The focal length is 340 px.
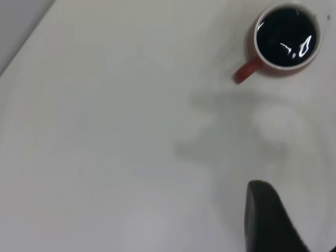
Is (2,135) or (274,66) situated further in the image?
(2,135)

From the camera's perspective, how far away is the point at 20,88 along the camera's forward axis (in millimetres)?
569

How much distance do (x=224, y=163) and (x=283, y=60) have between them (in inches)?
6.87

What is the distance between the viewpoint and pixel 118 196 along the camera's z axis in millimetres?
560

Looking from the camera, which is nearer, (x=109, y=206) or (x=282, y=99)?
(x=282, y=99)

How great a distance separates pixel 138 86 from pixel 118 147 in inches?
4.05

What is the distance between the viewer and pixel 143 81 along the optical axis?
53.6 centimetres

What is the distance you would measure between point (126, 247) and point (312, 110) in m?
0.361

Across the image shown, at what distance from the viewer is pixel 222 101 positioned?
1.690 feet

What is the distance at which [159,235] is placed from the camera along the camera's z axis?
55.1cm

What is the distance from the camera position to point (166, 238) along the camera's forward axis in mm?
549

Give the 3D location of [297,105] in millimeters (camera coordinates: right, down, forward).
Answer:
(187, -29, 495)

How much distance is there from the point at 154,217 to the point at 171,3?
1.096ft

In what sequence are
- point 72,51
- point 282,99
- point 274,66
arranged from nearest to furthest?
1. point 274,66
2. point 282,99
3. point 72,51

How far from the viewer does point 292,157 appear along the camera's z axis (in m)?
0.502

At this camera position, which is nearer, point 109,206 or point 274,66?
point 274,66

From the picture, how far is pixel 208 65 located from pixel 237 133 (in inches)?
4.38

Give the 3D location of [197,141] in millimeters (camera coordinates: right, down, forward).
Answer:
(46, 24, 527)

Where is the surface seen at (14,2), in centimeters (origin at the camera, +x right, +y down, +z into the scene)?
(-22.3, -17.9, 50.7)

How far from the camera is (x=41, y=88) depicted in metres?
0.563

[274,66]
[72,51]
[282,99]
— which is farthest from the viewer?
[72,51]

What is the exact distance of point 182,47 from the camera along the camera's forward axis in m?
0.519

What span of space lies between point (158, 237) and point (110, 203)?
0.095 metres
